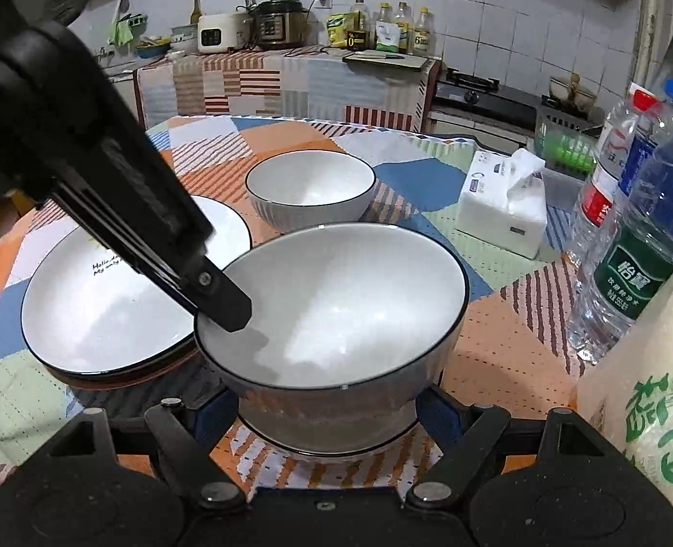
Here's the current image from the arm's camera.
The distance from the camera to the white bowl at (354, 310) is 17.1 centimeters.
The surface at (62, 251) is at a depth of 25.8 centimeters.
In this image, the depth of the surface at (362, 117) is roughly 127.6 centimeters.
The straight-line distance between the white plate at (103, 310) and the surface at (515, 436) is 28.8 centimeters.
The white plate at (103, 310) is at a depth of 24.5 centimeters.
The distance between the camera and the tissue pack at (504, 208) comes out to 33.2 centimeters.
The surface at (401, 306) and the tissue pack at (504, 208) sit about 23.6 centimeters from each other.
The surface at (475, 367) sits 24.5 centimeters from the camera.
